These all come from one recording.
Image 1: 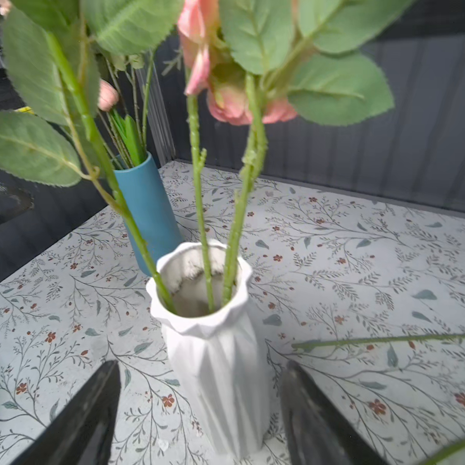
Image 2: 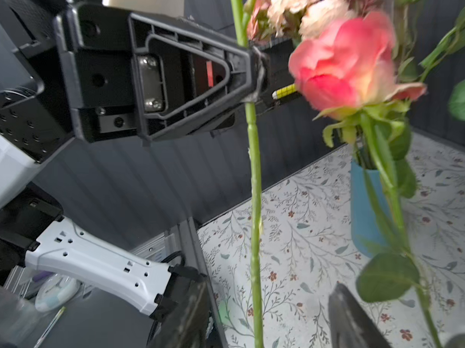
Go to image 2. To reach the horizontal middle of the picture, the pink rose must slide left.
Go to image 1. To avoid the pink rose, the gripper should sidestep right.
